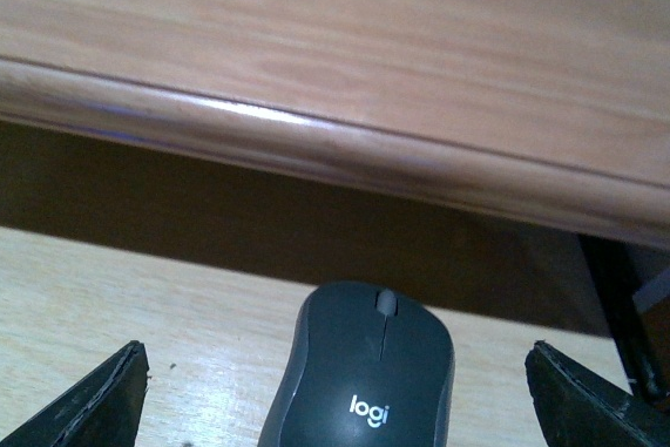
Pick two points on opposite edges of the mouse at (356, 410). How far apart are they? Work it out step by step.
Actual size ≈ 5.4 cm
Edges: (272, 401), (448, 420)
Apparent size = √((448 − 272)² + (420 − 401)²) = 177 px
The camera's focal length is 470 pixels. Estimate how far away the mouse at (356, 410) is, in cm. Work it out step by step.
Distance from the camera = focal length × actual size / apparent size = 470 × 5.4 / 177 = 14.3 cm
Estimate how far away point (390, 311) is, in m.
0.162
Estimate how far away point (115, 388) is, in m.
0.084
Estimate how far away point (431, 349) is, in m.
0.157
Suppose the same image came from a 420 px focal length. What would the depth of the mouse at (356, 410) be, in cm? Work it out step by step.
Distance from the camera = focal length × actual size / apparent size = 420 × 5.4 / 177 = 12.8 cm
